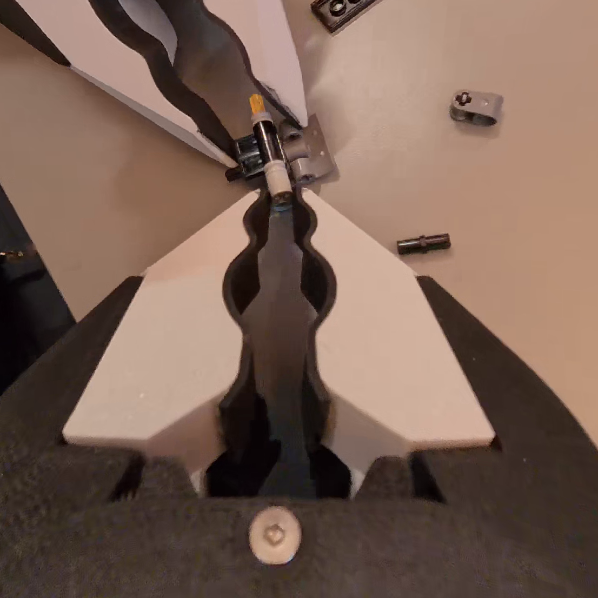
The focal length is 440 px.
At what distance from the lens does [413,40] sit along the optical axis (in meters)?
0.148

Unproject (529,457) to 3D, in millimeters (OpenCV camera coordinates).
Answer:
(32, 21, 67)

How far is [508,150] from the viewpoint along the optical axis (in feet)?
0.447

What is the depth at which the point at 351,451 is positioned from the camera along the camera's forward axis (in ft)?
0.253

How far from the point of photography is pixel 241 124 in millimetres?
166

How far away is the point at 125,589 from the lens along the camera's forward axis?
0.050 m

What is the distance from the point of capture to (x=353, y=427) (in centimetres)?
7.3

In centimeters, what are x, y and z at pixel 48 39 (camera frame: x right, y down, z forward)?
(-7.7, -8.1, 11.9)

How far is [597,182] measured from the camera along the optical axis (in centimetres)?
12.8

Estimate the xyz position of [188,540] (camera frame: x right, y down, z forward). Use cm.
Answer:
(-1.3, 2.6, 5.3)

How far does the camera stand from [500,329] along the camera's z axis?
13.4 cm

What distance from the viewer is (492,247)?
0.136 meters
